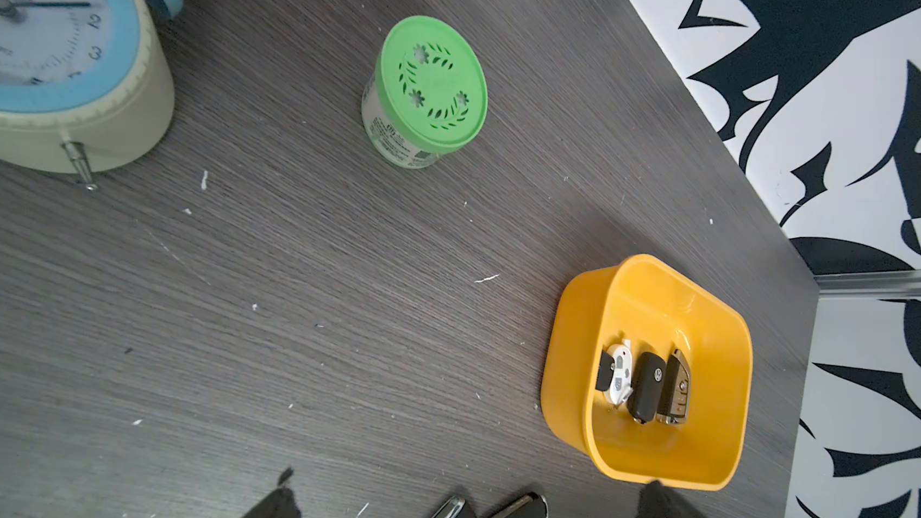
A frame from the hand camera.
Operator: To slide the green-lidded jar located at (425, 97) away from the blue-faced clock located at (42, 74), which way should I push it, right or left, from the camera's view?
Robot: right
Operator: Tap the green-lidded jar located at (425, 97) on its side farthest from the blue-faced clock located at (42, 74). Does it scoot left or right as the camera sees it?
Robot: left
